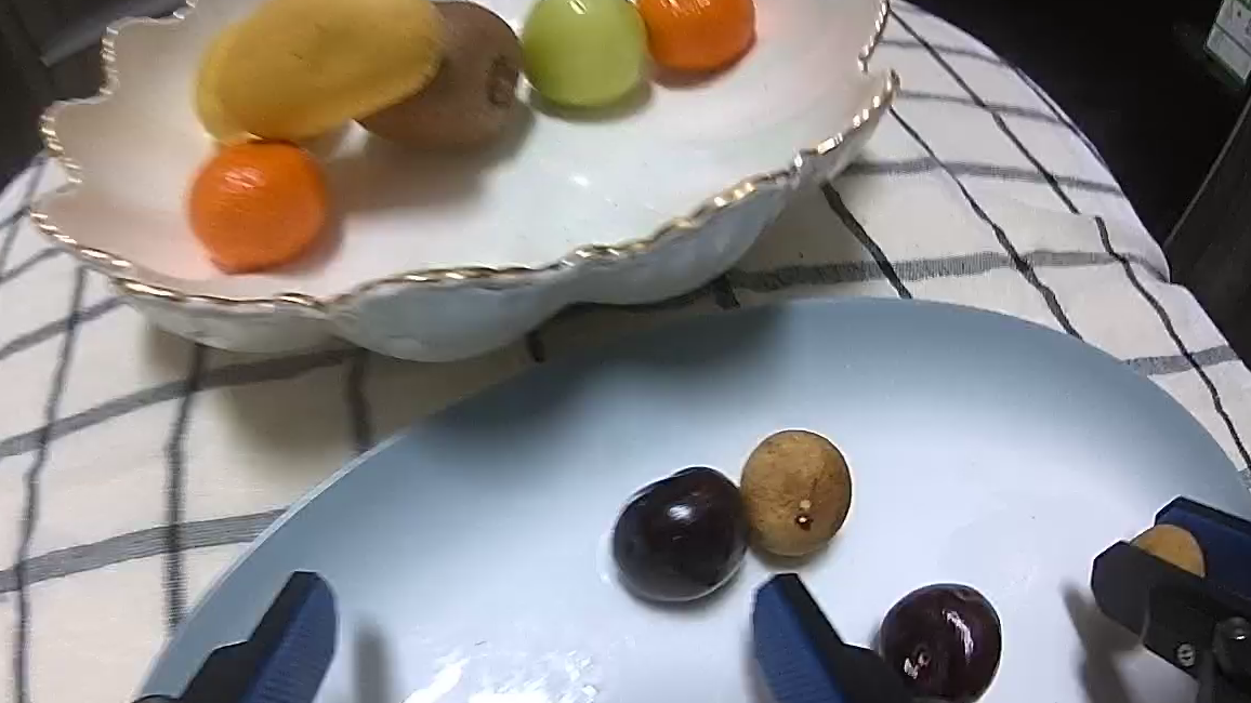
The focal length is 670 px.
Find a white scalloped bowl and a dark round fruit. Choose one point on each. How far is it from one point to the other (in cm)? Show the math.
White scalloped bowl: pixel (420, 221), depth ≈ 21.1 cm
Dark round fruit: pixel (679, 539), depth ≈ 12.9 cm
Gap in the image plane ≈ 11.0 cm
Depth gap = 21.1 - 12.9 = 8.2 cm
Distance = √(gap in the image plane² + depth gap²) = √(11.0² + 8.2²) = 13.7 cm
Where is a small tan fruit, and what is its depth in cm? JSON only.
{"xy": [799, 475], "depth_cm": 13.2}
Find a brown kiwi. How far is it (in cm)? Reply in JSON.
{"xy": [469, 104], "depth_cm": 19.7}
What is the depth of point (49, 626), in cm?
14.8
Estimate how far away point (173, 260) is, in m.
0.177
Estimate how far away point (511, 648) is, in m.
0.140
